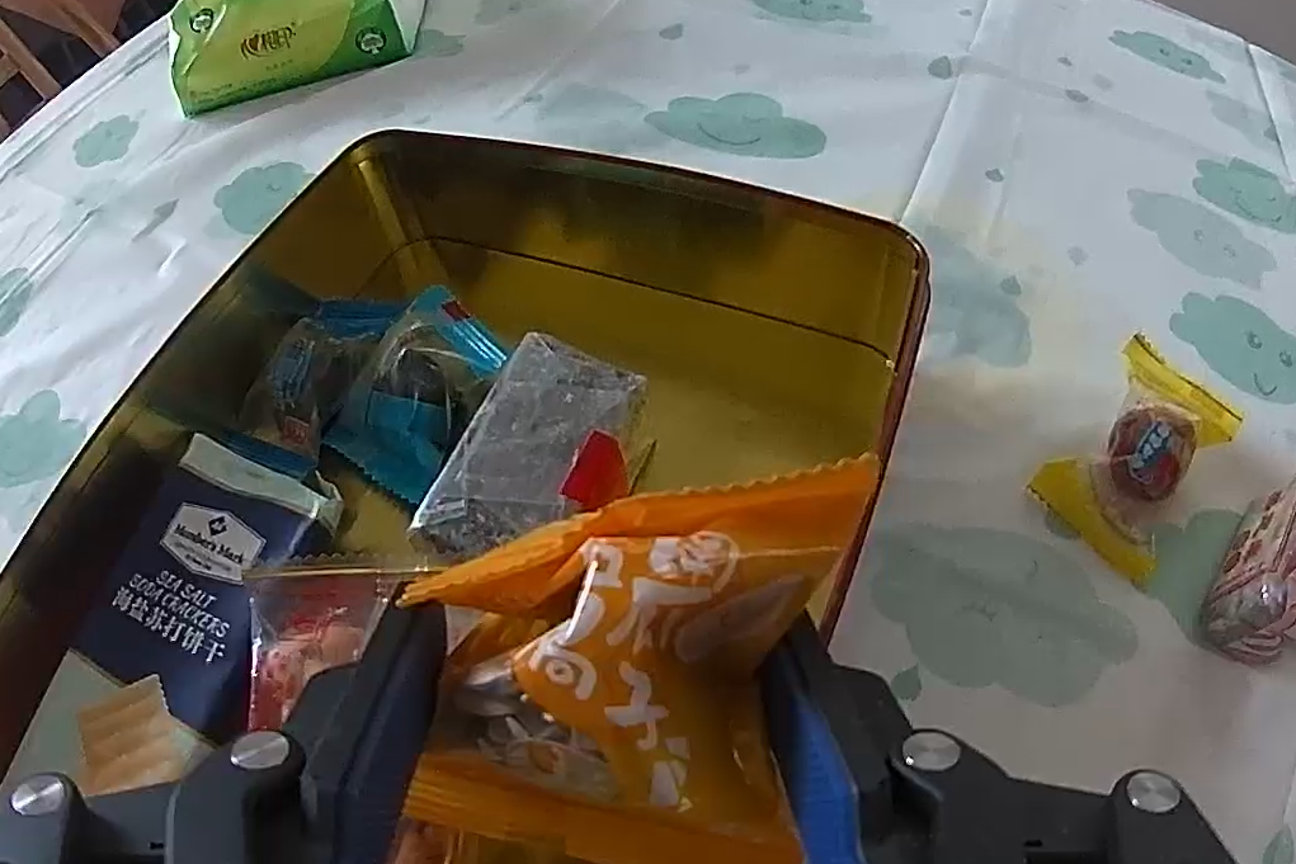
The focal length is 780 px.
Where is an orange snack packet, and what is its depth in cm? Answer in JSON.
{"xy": [603, 703], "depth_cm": 9.0}
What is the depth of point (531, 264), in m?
0.244
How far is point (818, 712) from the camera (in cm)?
8.3
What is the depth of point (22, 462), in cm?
24.1
